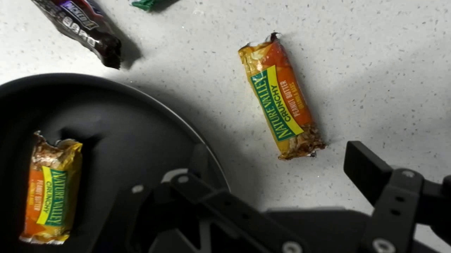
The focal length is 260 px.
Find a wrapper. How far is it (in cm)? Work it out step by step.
Pixel: (295, 131)
Opposite edges: (256, 45), (304, 156)
Size in the image = √((304 − 256)² + (156 − 45)²) = 121 px
True size ≈ 11.1 cm
Depth = focal length × true size / size in the image = 260 × 11.1 / 121 = 23.9 cm
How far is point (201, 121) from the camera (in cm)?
26.4
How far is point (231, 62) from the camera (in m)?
0.25
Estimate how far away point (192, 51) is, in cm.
25.0
